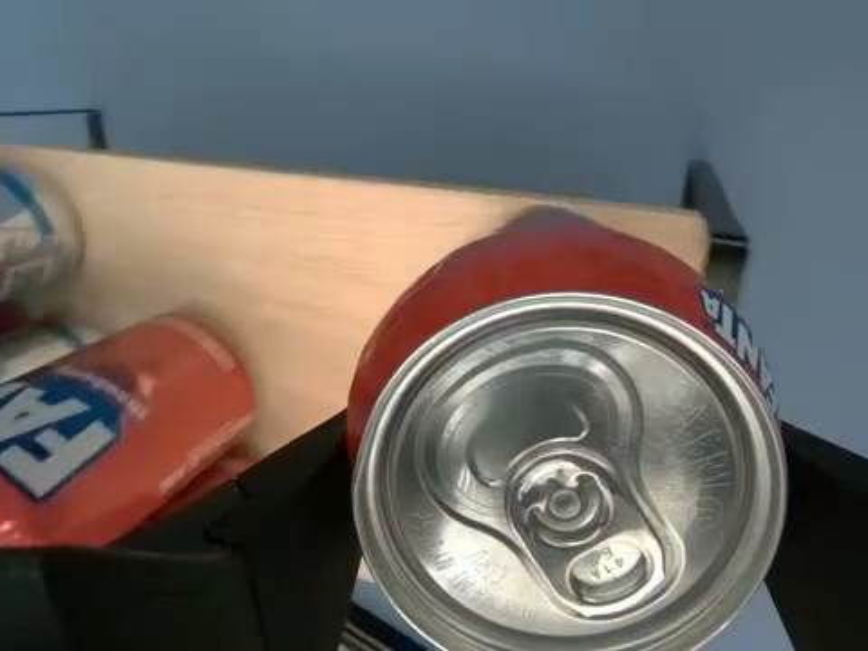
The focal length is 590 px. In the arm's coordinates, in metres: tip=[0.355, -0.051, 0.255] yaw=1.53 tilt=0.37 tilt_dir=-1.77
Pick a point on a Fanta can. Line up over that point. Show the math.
Fanta can: pixel (76, 434)
Spot straight below the gripper: (552, 434)
Error right in the image ~ -0.165 m
Error up in the image ~ -0.036 m
Image right, in the arm's axes = (cos(yaw), sin(yaw)) = (cos(1.53), sin(1.53)) = (0.041, 0.999)
Image up, in the arm's axes = (-sin(yaw), cos(yaw)) = (-0.999, 0.041)
Move = error right * image right + error up * image up = -0.165 * (0.041, 0.999) + (-0.036) * (-0.999, 0.041) = (0.029, -0.166) m
New position = tip + move = (0.355, -0.051) + (0.029, -0.166) = (0.384, -0.217) m
Length of the move = sqrt(0.029**2 + (-0.166)**2) = 0.169 m
Lined up to begin with (within 0.02 m)? 0.169 >= 0.02, so no
